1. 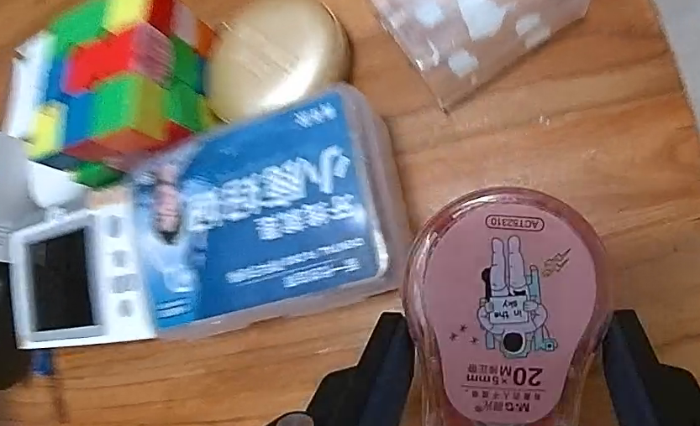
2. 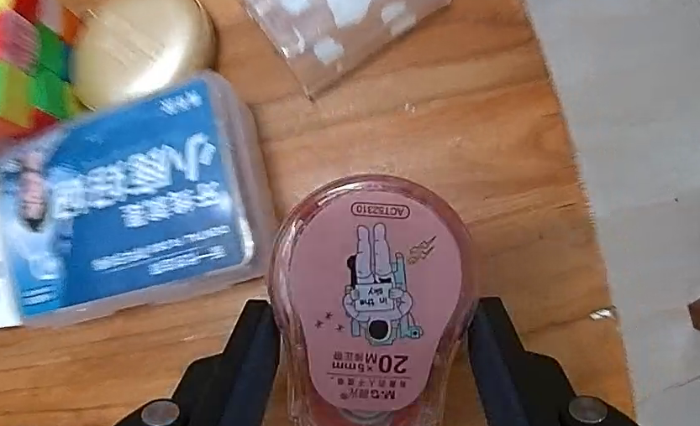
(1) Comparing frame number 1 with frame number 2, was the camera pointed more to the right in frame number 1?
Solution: no
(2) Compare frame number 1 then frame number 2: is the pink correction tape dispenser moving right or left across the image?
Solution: left
